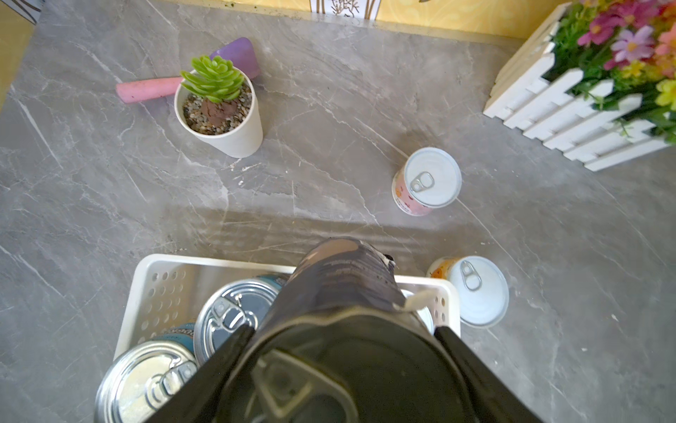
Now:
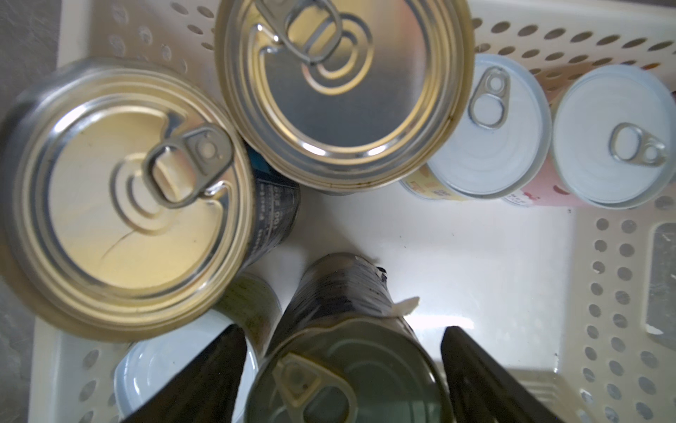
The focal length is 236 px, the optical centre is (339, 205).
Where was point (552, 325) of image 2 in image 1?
out of view
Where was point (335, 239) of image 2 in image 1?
hidden
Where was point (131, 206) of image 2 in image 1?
[153, 399]
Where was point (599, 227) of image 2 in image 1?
hidden
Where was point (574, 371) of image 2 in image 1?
out of view
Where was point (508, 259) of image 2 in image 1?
hidden
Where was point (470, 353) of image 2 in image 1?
on the gripper
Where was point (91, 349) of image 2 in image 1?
out of view
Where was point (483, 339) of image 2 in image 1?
out of view
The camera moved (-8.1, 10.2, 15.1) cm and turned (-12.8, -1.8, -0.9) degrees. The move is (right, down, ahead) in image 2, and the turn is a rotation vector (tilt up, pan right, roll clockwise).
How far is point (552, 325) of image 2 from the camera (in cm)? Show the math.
Match in image 1: out of view, so can't triangulate
Depth ≈ 19.6 cm
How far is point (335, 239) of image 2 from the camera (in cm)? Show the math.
Match in image 1: hidden, so can't triangulate
Depth ≈ 19.1 cm
